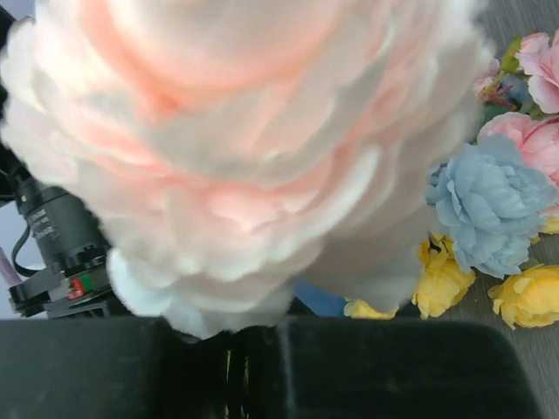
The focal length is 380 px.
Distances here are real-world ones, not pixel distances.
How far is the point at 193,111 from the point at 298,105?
1.7 cm

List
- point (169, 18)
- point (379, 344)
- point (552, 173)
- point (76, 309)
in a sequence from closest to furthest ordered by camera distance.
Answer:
point (379, 344), point (169, 18), point (76, 309), point (552, 173)

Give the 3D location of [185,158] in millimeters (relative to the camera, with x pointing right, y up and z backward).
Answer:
(-15, 8, -61)

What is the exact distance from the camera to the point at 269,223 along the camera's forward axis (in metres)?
0.07

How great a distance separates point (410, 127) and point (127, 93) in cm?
5.0

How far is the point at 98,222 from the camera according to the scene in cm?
19.7

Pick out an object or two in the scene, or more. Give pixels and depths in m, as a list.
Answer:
- big pink bloom (240,148): 0.061 m

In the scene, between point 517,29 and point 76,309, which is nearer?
point 76,309

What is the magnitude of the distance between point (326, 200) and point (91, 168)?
0.04 m

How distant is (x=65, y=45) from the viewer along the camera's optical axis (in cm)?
5.9

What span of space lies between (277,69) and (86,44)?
0.03 meters

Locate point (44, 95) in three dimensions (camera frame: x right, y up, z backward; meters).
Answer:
(-0.040, 0.020, -0.061)

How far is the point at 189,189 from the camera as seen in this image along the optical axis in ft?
0.21

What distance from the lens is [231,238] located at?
65mm

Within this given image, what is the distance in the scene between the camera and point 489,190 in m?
0.23

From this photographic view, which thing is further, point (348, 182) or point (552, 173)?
point (552, 173)

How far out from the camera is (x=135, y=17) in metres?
0.06

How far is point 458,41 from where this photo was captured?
0.07m
